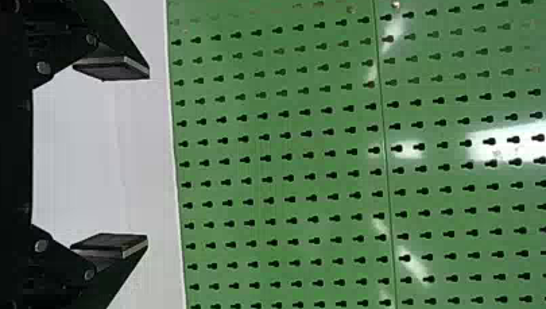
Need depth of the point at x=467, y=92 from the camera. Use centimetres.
63.4 cm.
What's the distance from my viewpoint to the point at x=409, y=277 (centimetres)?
I'd estimate 64.9 cm.
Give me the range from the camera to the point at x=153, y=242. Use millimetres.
594 mm.
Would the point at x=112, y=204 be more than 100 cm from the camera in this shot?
No
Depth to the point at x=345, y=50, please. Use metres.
About 0.665 m.
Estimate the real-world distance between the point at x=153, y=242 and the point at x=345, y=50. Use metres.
Just about 0.591 m.
